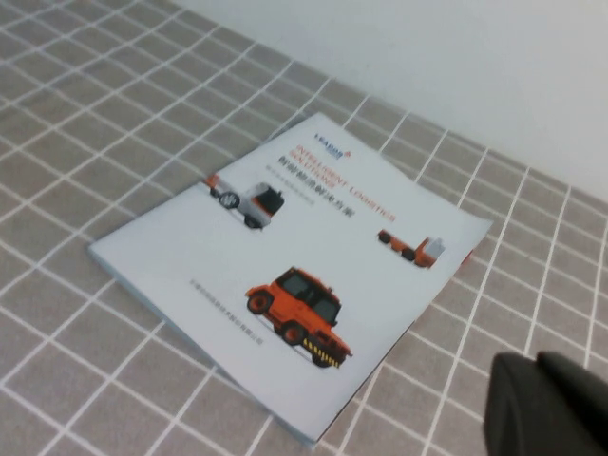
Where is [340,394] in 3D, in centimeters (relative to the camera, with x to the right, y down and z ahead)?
(2.6, 10.6, 39.8)

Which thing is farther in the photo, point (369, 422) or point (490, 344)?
point (490, 344)

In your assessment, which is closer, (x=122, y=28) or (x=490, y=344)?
(x=490, y=344)

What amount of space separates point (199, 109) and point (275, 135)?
83 mm

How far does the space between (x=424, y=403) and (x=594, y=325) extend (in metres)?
0.202

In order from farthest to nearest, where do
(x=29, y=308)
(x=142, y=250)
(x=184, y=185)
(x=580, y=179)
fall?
(x=580, y=179)
(x=184, y=185)
(x=142, y=250)
(x=29, y=308)

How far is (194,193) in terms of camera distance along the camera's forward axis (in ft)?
1.637

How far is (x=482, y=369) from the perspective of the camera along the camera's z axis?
44.7 centimetres

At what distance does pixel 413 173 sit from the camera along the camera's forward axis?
60.6 centimetres

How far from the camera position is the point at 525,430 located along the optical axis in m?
0.090

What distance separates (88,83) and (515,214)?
451 mm

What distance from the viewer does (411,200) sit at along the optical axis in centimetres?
57.2

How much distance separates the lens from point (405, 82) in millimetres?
664

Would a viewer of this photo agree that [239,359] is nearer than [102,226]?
Yes

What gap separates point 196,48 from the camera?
67.3cm

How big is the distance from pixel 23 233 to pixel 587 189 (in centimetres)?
57.4

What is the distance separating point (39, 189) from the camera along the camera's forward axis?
0.462 meters

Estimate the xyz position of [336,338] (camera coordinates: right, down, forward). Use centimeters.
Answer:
(2.6, 7.4, 43.1)

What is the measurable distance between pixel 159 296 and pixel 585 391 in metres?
0.355

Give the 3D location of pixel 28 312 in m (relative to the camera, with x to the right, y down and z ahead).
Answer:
(-0.181, 0.048, 0.386)

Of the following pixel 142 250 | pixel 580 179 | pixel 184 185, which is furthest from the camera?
pixel 580 179

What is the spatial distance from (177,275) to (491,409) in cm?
34.5

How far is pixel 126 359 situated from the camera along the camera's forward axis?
379mm
